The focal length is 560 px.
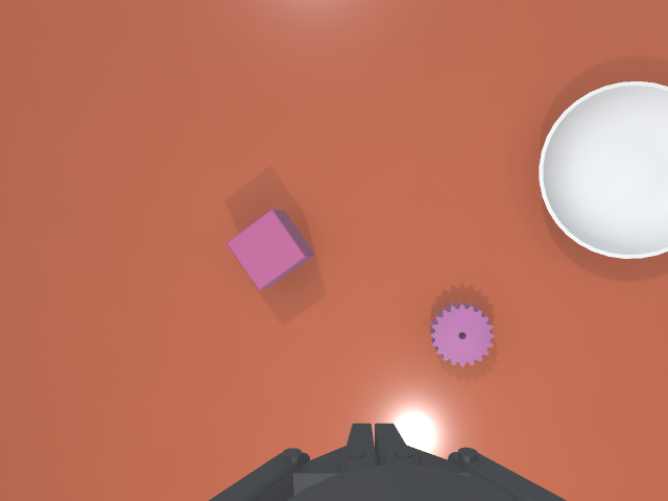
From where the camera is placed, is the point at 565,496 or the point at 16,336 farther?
the point at 16,336

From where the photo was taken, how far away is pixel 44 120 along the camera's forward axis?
511 mm

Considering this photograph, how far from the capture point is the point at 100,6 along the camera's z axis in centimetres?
50.0

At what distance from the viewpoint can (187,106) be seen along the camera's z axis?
492 millimetres

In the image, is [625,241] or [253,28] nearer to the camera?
[625,241]

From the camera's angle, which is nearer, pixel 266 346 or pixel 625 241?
pixel 625 241

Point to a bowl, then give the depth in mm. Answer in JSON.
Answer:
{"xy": [611, 170], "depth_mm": 441}

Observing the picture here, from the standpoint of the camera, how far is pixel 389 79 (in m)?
0.467

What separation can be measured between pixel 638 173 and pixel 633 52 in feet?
0.313

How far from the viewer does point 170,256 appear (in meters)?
0.498

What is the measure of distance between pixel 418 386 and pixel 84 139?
0.368 m

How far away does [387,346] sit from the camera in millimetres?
473

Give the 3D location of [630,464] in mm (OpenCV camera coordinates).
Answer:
(238, 172, 449)

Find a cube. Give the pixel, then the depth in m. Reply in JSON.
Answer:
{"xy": [270, 248], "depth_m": 0.437}

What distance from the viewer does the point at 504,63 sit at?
17.85 inches

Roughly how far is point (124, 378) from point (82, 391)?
43 millimetres

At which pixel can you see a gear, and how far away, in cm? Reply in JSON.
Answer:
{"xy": [463, 341], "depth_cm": 44.2}

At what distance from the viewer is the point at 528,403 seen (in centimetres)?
45.8

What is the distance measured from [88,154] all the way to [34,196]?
0.213ft

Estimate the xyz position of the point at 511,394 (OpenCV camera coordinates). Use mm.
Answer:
(146, 118, 460)
